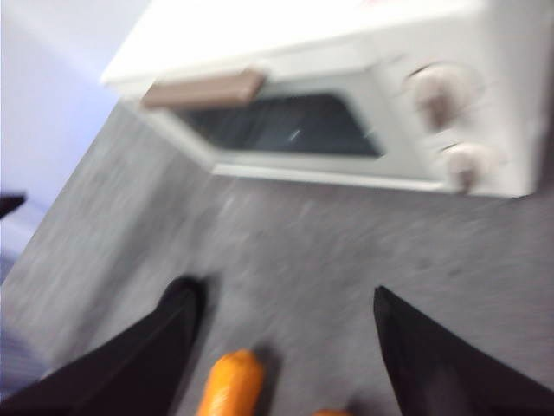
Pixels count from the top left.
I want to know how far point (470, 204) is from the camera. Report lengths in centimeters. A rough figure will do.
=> 34
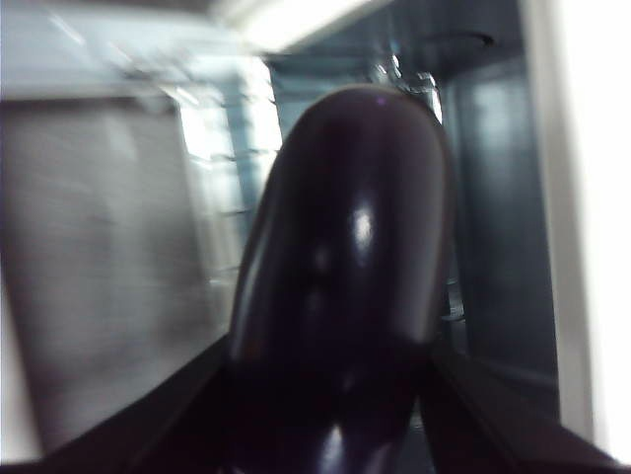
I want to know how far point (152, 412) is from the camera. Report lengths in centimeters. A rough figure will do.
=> 8
